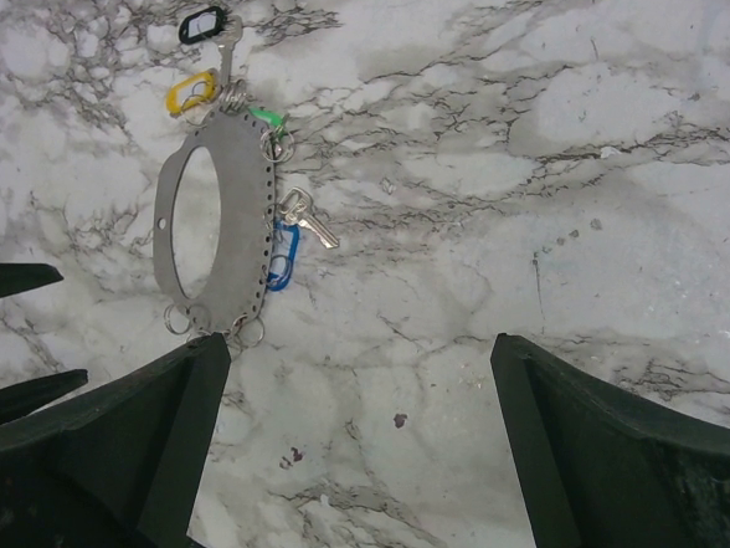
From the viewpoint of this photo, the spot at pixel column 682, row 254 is 23.0 centimeters away.
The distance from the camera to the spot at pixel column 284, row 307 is 32.9 centimeters.
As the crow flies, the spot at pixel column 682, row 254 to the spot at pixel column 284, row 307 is 23.2 centimeters.
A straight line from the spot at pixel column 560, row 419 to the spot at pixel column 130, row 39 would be 45.6 centimeters long.
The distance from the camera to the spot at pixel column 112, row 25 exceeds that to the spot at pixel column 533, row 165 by 16.1 centimeters.
